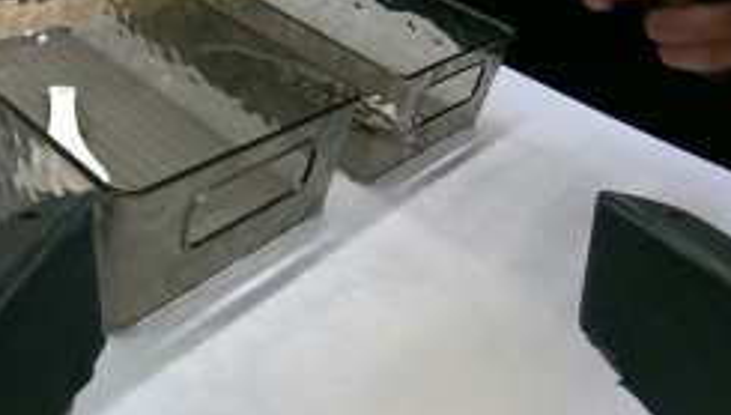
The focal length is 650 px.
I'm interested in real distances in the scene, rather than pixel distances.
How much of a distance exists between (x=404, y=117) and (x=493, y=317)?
0.124m

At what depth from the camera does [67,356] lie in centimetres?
8.5

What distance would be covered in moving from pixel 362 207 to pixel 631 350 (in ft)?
0.974

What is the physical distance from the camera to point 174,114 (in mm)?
400

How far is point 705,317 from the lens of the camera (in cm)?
7.9

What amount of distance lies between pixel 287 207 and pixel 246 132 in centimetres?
8.1

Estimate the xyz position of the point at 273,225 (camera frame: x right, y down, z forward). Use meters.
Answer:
(-0.047, 0.009, 0.325)

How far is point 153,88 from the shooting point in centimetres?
41.8

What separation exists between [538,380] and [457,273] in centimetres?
7.2

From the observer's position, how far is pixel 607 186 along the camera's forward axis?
48.6cm

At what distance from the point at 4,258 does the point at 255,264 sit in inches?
9.80

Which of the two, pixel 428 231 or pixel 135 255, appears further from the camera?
pixel 428 231

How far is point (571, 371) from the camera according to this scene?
326mm

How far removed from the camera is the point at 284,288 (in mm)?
314

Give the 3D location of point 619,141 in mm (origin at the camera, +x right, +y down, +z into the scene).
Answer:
(205, -54, 553)

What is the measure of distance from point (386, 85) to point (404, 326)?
132mm

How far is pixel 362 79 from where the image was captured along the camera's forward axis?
14.46 inches

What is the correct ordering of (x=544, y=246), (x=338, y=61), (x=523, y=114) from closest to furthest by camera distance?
1. (x=338, y=61)
2. (x=544, y=246)
3. (x=523, y=114)

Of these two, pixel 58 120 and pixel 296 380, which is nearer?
pixel 296 380

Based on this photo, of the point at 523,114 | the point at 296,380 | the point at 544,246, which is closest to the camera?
the point at 296,380

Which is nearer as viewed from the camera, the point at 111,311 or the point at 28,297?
the point at 28,297

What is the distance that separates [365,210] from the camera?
38.3 centimetres

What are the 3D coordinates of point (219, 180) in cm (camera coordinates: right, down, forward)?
(-5.9, -1.1, 25.7)
